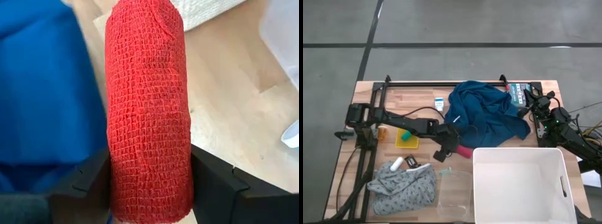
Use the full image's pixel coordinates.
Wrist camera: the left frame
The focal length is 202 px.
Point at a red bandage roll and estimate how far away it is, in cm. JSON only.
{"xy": [147, 105], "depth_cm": 8.0}
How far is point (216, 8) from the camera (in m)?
0.165
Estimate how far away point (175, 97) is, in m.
0.083
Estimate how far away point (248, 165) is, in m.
0.145
